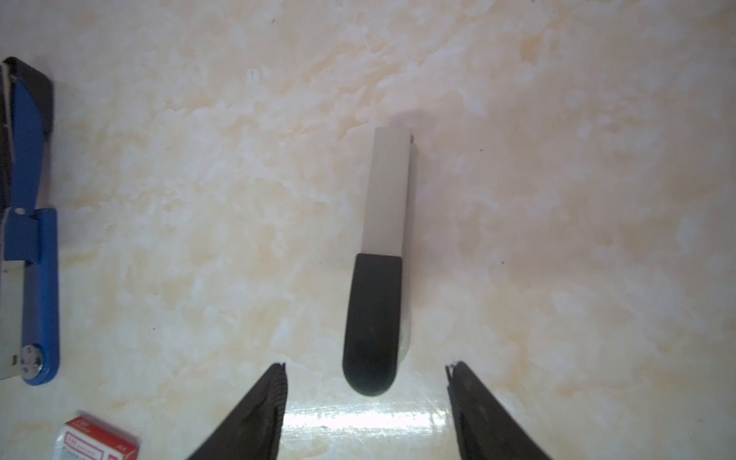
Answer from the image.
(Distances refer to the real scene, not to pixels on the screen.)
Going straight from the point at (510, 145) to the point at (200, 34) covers 28.7 centimeters.
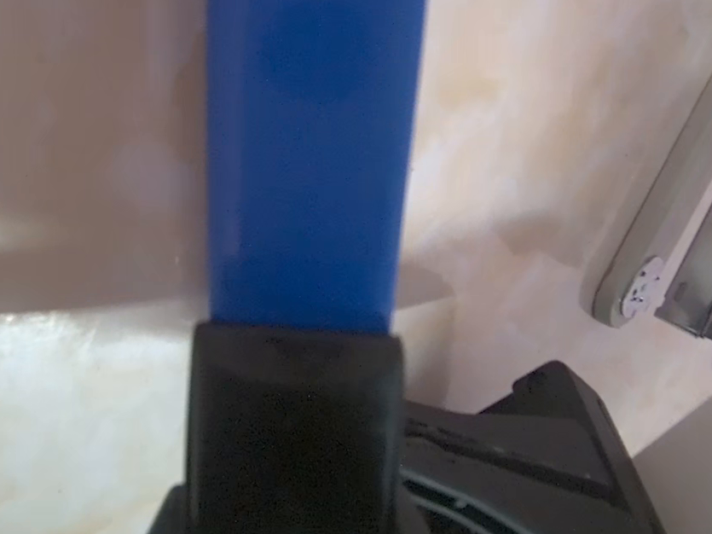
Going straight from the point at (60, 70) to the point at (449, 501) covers 12.3 centimeters.
